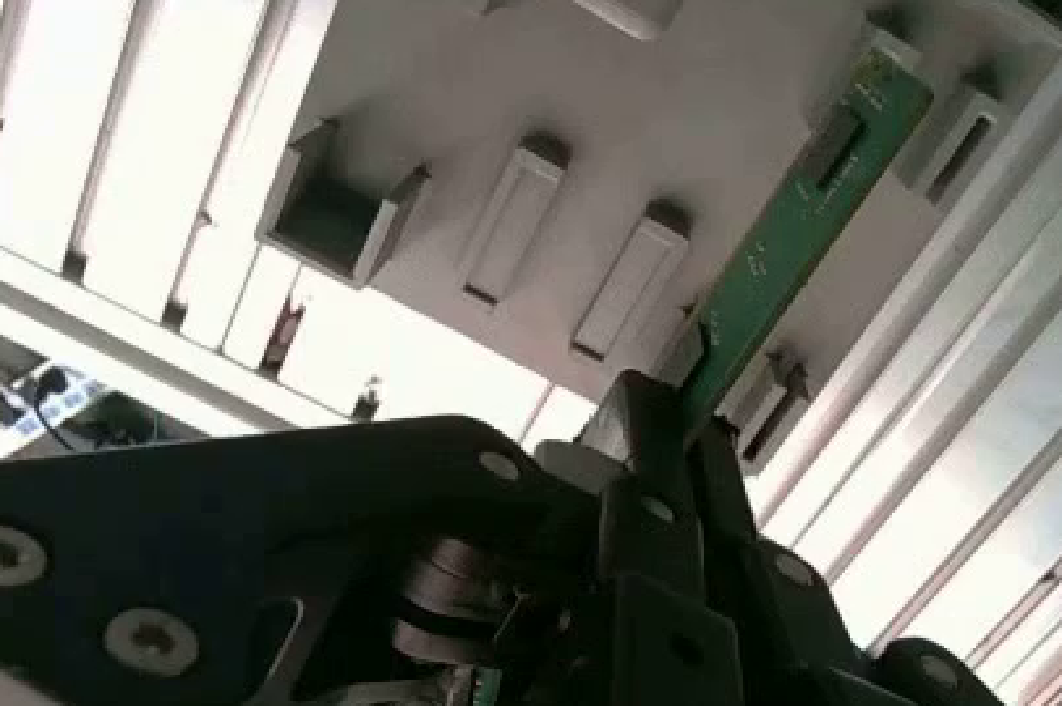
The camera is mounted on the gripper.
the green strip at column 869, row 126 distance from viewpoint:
15 cm
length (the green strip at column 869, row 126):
6 cm
